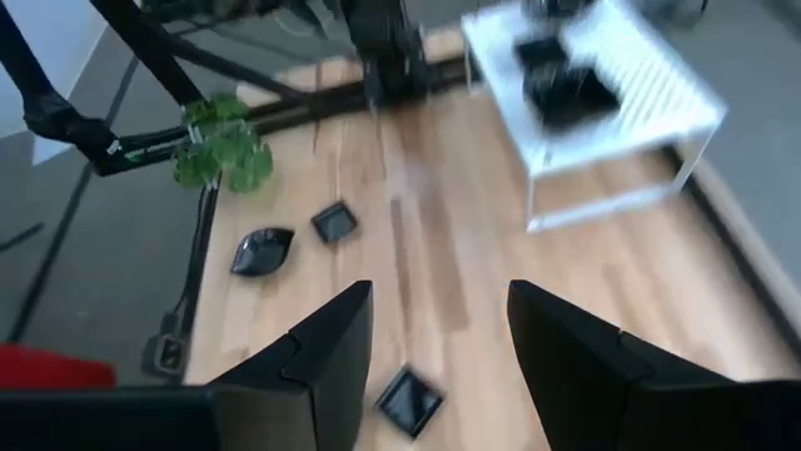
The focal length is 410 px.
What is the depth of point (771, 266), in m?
0.465
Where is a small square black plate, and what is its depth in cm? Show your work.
Pixel: (409, 400)
Opposite edges: (393, 423), (425, 382)
Size in pixels = √((425 − 393)² + (423 − 382)²) = 52 px
True size ≈ 5.9 cm
Depth = focal length × true size / size in pixels = 410 × 5.9 / 52 = 46.5 cm
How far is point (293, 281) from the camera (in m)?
0.606
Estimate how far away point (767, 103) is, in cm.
159.1
